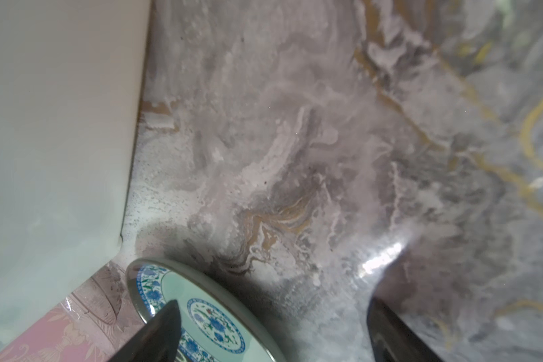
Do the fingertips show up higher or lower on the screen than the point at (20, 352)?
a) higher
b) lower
a) higher
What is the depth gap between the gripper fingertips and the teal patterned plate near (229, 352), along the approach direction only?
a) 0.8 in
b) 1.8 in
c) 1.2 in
b) 1.8 in
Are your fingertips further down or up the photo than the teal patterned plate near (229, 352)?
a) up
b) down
a) up
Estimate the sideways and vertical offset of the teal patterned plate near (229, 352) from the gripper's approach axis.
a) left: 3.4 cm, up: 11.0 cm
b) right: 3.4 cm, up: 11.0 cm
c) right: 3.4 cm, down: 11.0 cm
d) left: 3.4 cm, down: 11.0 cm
d) left: 3.4 cm, down: 11.0 cm
